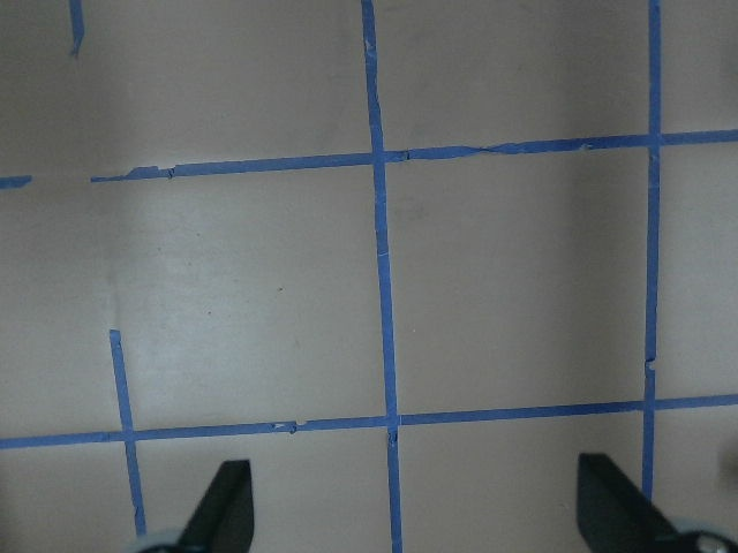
Could you work out the distance between pixel column 600, row 457 and pixel column 238, row 35?
A. 163.1 cm
B. 67.1 cm
C. 43.0 cm
D. 104.6 cm
=> C. 43.0 cm
In this image, which is closer: pixel column 600, row 457 or pixel column 238, row 35?
A. pixel column 600, row 457
B. pixel column 238, row 35
=> A. pixel column 600, row 457
Pixel column 662, row 203 and pixel column 211, row 73: distance?
A. 40.3 cm
B. 80.0 cm
C. 20.3 cm
=> A. 40.3 cm
What's the z-distance of pixel column 697, row 256 from the camera?
A. 30.5 cm
B. 47.4 cm
=> B. 47.4 cm
